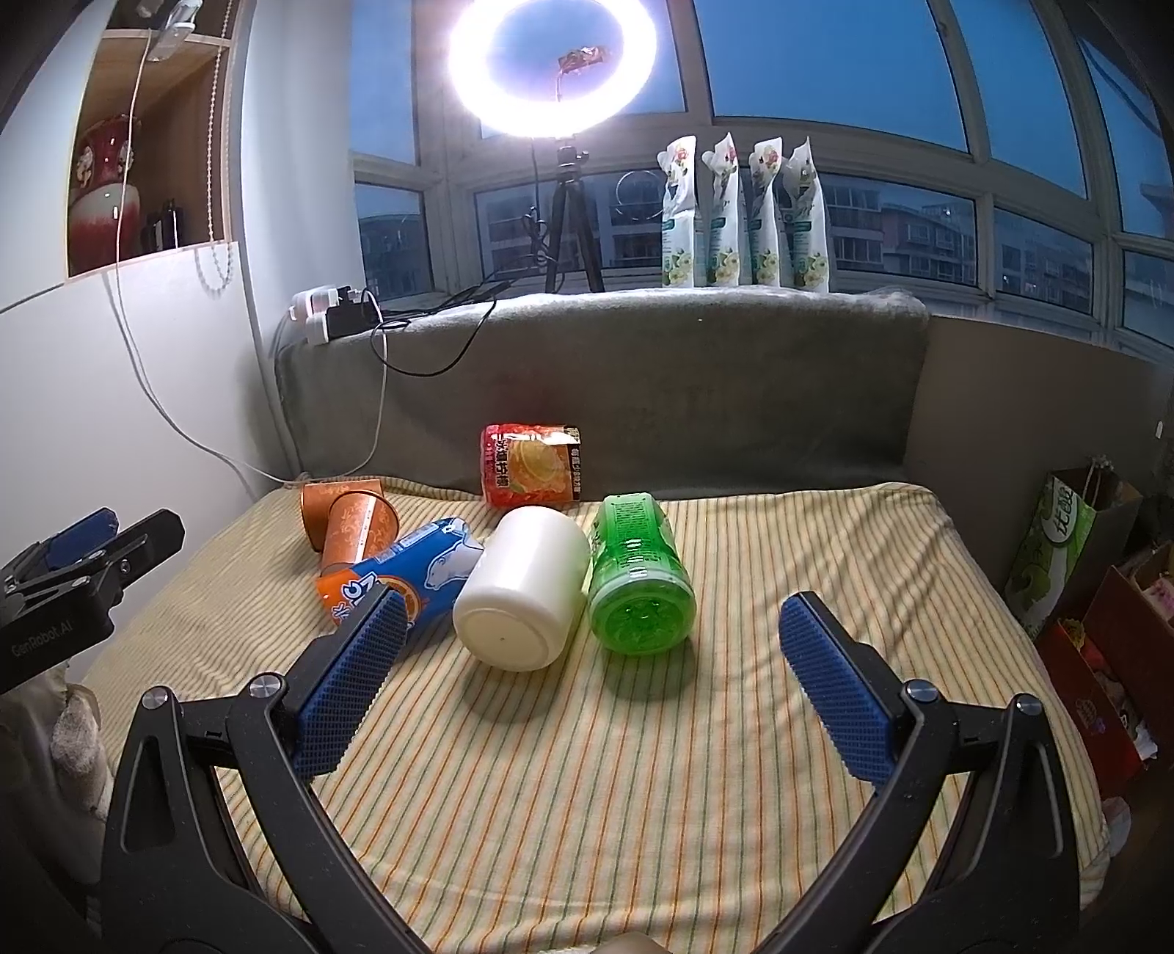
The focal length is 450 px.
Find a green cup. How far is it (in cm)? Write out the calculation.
Location: (637, 576)
Edge pixels: (589, 580), (686, 570)
Size in pixels = √((686 - 589)² + (580 - 570)²) = 98 px
True size ≈ 5.7 cm
Depth = focal length · true size / size in pixels = 450 · 5.7 / 98 = 26.2 cm
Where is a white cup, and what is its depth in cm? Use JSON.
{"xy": [525, 599], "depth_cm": 23.9}
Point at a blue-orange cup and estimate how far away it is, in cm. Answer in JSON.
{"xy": [410, 576], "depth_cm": 28.1}
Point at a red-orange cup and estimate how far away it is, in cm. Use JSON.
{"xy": [362, 528], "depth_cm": 33.7}
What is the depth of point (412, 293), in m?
1.12
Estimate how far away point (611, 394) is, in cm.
46.4
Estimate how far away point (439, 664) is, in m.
0.27
